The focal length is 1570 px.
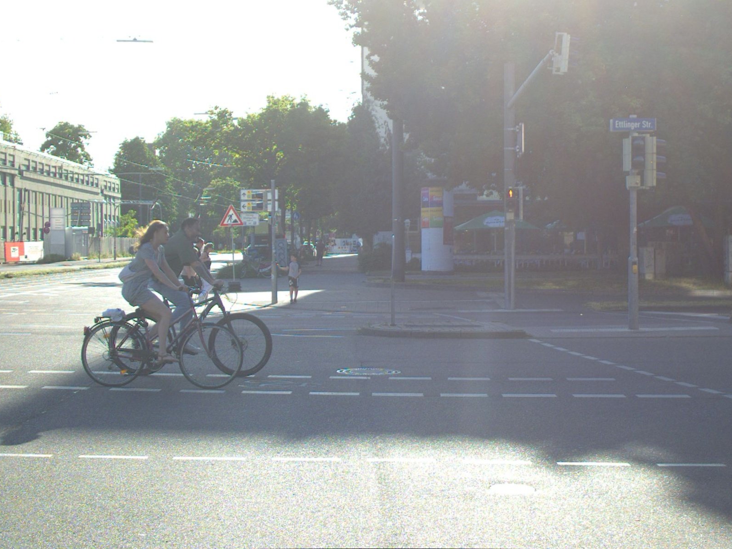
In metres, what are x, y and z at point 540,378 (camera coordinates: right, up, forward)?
(2.06, -1.21, 18.41)

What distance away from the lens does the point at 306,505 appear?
9.48 metres

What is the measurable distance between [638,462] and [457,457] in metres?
1.36

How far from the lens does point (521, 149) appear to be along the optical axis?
40.6 m

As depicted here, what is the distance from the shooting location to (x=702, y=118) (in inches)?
1689

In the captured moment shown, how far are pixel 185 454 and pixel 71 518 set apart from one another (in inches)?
106

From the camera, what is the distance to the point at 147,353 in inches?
657

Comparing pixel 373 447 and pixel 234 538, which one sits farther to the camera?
pixel 373 447

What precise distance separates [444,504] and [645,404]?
660cm

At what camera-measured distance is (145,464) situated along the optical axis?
11065 millimetres

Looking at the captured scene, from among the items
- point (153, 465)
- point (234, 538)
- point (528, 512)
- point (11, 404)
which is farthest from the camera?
point (11, 404)

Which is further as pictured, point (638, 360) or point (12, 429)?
point (638, 360)

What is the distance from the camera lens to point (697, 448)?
12668mm

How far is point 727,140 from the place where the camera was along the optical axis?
172 feet

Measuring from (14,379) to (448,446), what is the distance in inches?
265

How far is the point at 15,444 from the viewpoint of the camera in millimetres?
12158

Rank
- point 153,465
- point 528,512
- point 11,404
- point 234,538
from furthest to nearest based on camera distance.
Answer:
1. point 11,404
2. point 153,465
3. point 528,512
4. point 234,538

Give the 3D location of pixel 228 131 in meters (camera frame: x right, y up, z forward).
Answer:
(-6.91, 7.14, 78.79)

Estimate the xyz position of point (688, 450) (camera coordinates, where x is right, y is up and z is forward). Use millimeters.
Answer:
(2552, -1382, 12393)

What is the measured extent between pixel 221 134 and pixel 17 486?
69241mm

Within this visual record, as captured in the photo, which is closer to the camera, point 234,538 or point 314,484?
point 234,538

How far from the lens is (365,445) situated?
41.1 ft

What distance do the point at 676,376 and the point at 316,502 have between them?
32.2 ft
